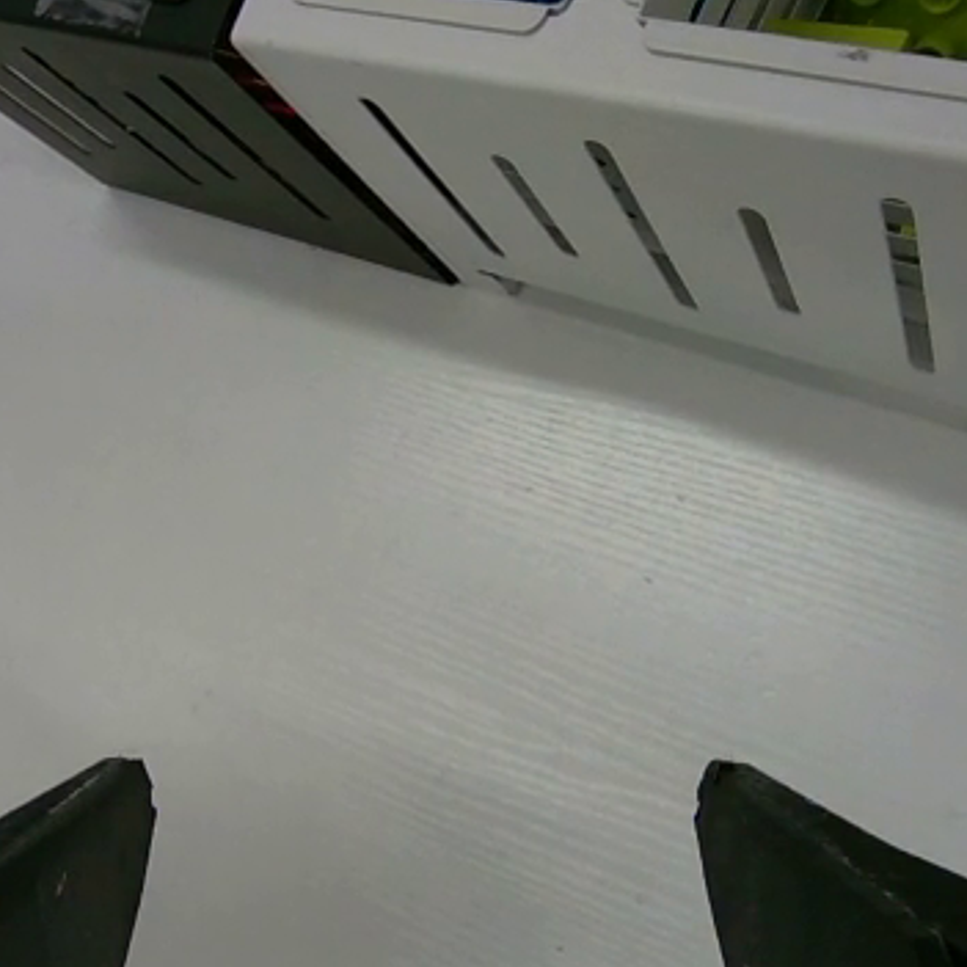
[request] Work out how far left or right the white bins seen at (x=758, y=210) is from the claw.
(a) 7 cm to the right (b) 7 cm to the left
[reply] a
[request] If we only count the gripper's forward direction, how far is the black bins seen at (x=139, y=103) from the fingertips?
(a) 15 cm (b) 24 cm
[reply] b
[request] How far forward must the end effector still travel before its fingertips draw level with the white bins seen at (x=758, y=210)?
(a) 62 cm (b) 21 cm (c) 12 cm (d) 36 cm
[reply] c
[request] The black bins seen at (x=139, y=103) — left of the gripper or not?
(a) No (b) Yes
[reply] b
